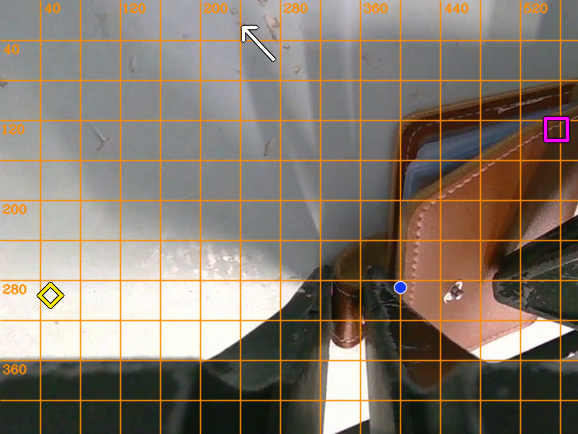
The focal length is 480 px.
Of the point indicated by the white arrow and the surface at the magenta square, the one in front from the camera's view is the point indicated by the white arrow.
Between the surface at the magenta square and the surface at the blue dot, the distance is 6.3 centimeters.
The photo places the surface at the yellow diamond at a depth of 12.5 centimeters.
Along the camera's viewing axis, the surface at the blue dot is 14.0 centimeters out.
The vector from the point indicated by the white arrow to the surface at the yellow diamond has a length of 8.1 centimeters.
